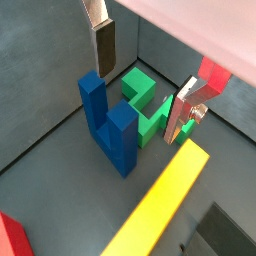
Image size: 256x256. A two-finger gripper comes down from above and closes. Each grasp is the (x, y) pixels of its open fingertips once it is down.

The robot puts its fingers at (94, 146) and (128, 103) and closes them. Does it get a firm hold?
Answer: Yes

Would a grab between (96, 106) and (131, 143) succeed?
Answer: No

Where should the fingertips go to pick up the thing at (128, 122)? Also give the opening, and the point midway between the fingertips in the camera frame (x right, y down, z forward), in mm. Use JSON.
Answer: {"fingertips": [[84, 127], [120, 95]], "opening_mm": 71, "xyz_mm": [-34, -22, 243]}

